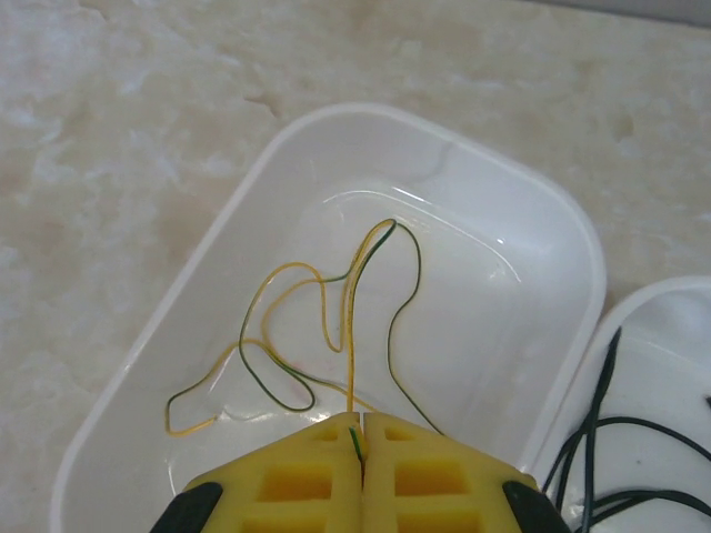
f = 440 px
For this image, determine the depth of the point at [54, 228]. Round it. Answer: 27 cm.
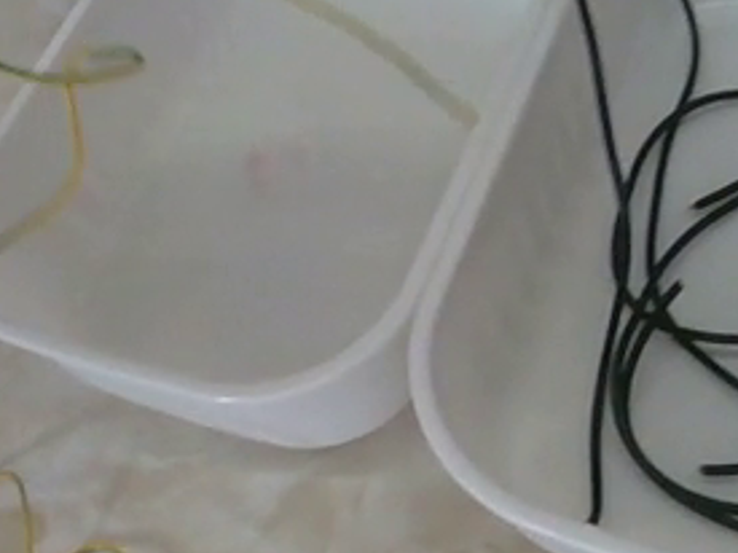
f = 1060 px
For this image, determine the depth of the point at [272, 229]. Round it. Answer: 38 cm.
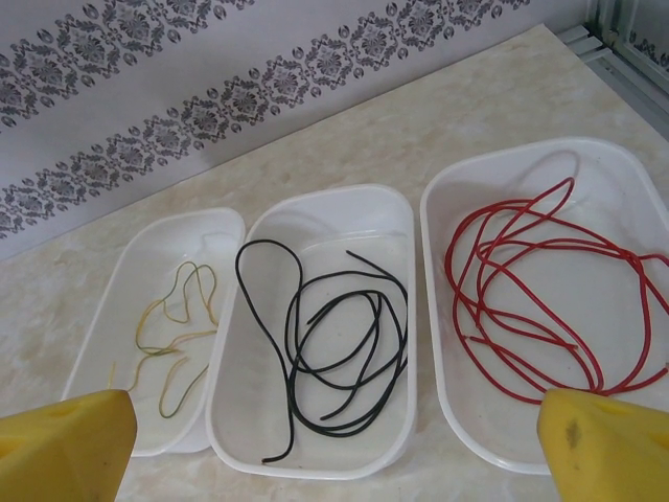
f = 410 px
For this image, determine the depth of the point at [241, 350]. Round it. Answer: 36 cm.
